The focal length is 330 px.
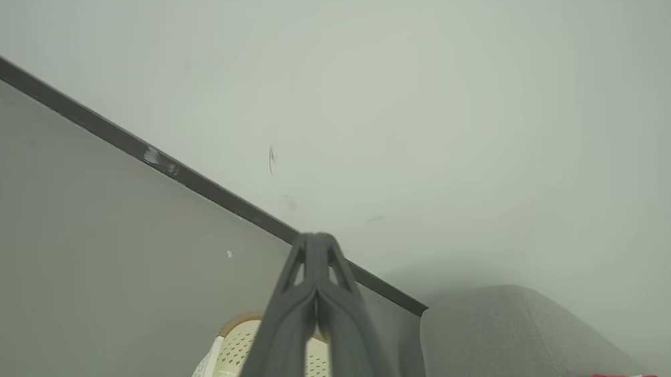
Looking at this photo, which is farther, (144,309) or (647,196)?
(647,196)

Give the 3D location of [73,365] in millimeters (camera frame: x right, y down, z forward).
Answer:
(-329, 224, 379)

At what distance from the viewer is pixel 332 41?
19.38 inches

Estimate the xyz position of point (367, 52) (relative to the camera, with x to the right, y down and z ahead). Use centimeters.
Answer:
(4.9, -20.4, 50.0)

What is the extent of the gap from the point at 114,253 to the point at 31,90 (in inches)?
14.09

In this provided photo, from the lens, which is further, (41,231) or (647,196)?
(647,196)

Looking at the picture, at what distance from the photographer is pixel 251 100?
0.559 m

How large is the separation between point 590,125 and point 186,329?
0.725 m

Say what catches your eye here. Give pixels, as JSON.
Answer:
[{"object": "basket", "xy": [240, 353]}]

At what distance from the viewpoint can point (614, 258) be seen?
0.704m

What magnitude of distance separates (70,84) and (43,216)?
0.822ft

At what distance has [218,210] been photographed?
0.686 m

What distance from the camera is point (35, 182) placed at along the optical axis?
0.486m

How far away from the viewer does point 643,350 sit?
0.903 meters

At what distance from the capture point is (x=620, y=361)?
559 millimetres

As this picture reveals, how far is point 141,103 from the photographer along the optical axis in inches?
22.62

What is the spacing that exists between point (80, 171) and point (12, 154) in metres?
0.097

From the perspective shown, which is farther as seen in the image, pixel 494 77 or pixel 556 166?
pixel 556 166
